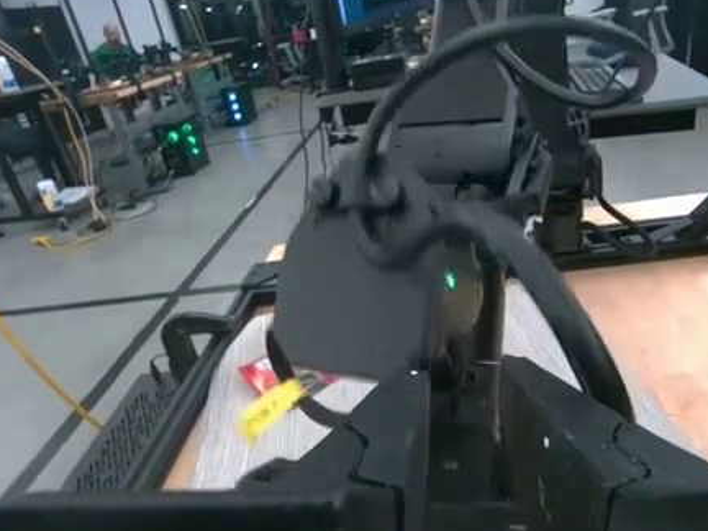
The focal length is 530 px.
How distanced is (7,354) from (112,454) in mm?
1995

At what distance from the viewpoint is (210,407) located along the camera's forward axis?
0.483 m

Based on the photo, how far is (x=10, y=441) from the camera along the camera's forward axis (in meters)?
1.927

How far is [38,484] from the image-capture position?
1708mm

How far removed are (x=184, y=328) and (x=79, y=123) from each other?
396.8 cm

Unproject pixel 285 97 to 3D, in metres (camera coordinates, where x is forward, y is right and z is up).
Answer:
(5.818, -0.709, 1.796)

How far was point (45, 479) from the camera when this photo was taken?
171.7 cm

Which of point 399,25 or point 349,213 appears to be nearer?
point 349,213

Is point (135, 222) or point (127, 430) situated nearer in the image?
point (127, 430)

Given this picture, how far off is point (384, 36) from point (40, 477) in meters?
1.658

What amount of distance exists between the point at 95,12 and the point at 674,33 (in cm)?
454.6

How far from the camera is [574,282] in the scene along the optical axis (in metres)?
0.550

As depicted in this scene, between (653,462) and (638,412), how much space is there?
14.57 inches

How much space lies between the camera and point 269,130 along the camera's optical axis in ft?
17.714

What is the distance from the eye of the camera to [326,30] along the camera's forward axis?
1.009 m

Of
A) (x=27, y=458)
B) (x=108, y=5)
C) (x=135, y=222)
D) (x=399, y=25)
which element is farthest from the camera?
(x=108, y=5)

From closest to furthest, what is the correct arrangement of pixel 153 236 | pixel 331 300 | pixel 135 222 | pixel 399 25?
pixel 331 300, pixel 399 25, pixel 153 236, pixel 135 222

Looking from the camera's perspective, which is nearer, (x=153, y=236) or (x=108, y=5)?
(x=153, y=236)

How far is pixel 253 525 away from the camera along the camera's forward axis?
3.6 cm

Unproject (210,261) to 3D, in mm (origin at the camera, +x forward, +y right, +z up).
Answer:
(3017, -778, 20)

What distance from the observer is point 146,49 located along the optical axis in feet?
15.516

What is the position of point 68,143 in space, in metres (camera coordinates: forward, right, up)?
(4.052, -2.045, 0.878)

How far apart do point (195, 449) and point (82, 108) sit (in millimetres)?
4177
